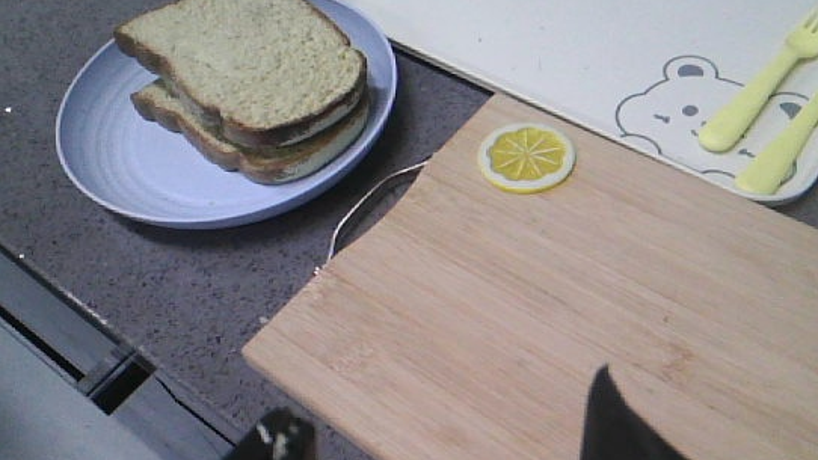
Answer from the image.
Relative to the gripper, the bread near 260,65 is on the left.
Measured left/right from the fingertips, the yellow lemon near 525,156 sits 5.3 centimetres to the right.
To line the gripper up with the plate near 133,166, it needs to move 20.3 centimetres to the left.
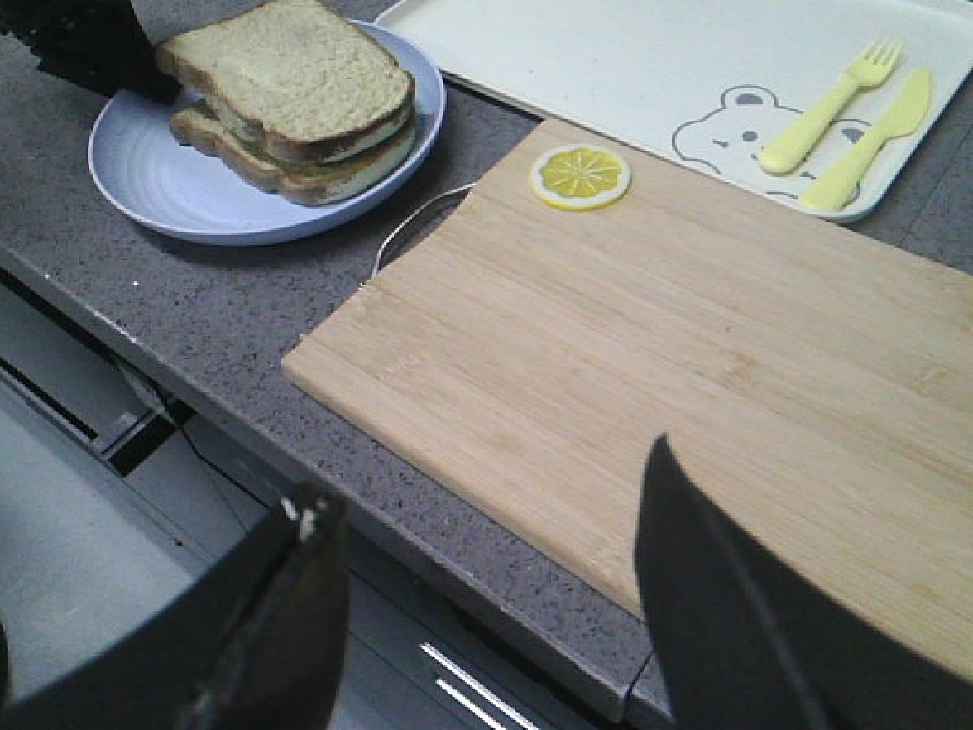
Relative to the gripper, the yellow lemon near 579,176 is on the right.
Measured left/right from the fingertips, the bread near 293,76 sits 11.2 centimetres to the left.
